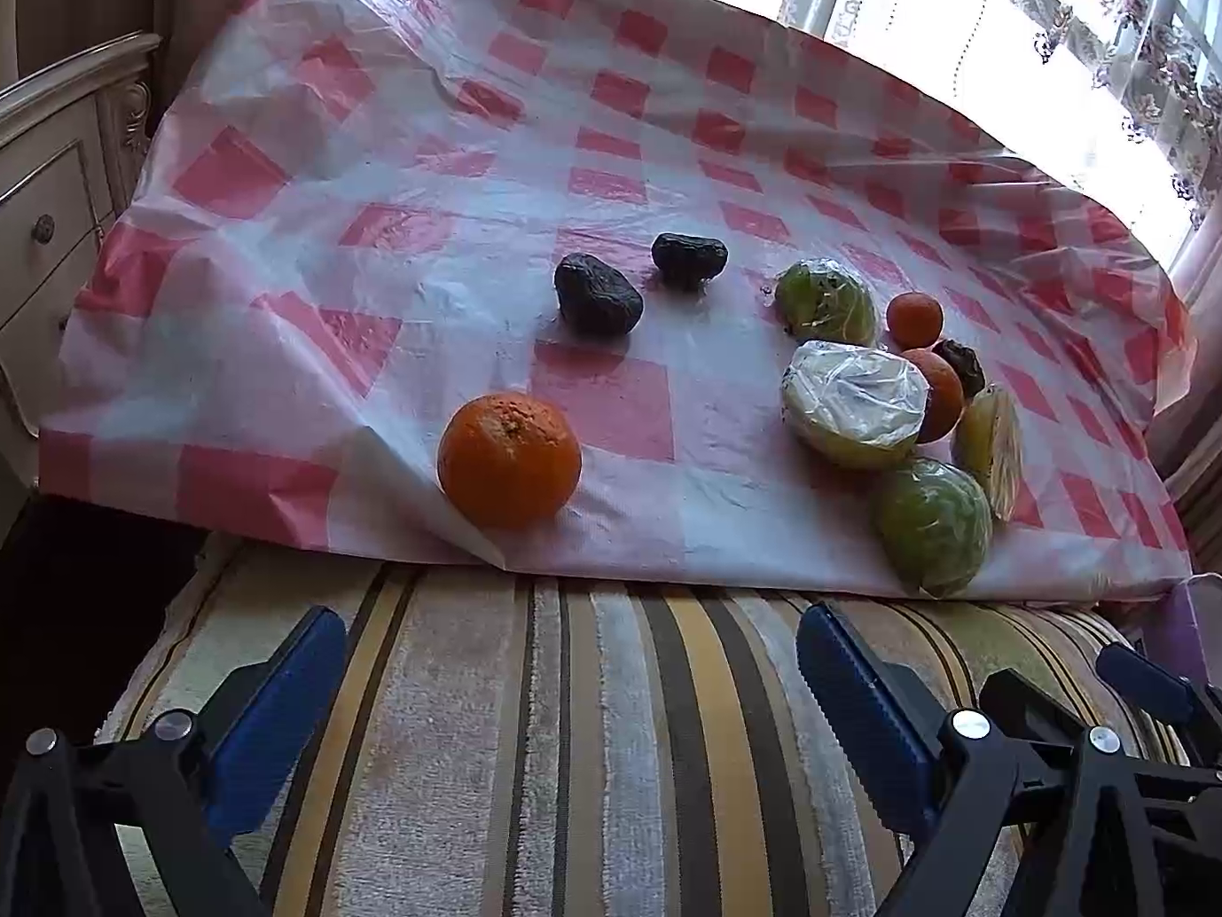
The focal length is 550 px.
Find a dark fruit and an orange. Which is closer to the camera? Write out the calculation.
Dark fruit: pixel (597, 299), depth ≈ 21.5 cm
Orange: pixel (508, 455), depth ≈ 14.6 cm
Comparison: 14.6 < 21.5
Answer: orange
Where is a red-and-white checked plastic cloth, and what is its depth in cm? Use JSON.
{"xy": [371, 178], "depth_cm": 30.0}
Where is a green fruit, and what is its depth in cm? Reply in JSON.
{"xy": [932, 519], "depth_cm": 16.7}
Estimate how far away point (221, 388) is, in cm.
14.4
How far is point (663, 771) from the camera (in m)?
0.11
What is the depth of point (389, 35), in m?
0.30
